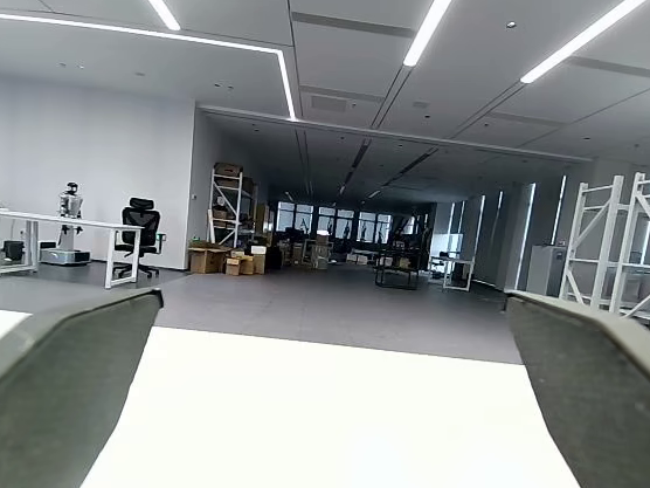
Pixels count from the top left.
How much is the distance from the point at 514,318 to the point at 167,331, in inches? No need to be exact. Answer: 18 inches
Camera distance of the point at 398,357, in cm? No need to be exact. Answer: 45 centimetres
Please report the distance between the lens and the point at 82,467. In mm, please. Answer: 62 millimetres
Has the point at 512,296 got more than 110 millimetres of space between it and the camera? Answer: no
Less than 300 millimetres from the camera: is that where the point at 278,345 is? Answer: no
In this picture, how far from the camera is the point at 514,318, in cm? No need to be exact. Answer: 9 centimetres
